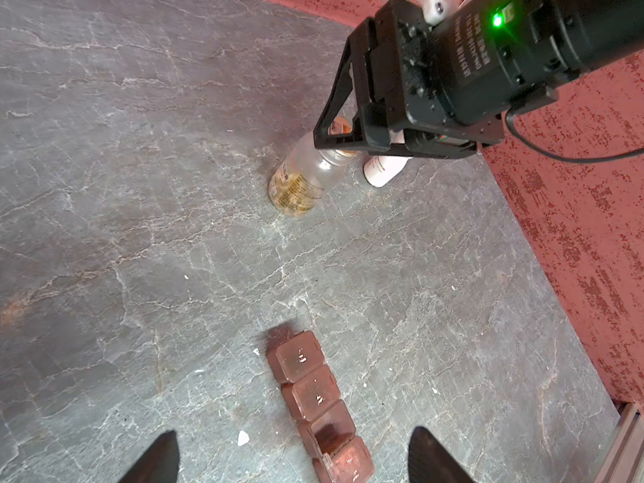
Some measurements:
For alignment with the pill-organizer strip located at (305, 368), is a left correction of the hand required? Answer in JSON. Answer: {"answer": false}
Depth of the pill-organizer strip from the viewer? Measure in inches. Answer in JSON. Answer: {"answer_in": 10}
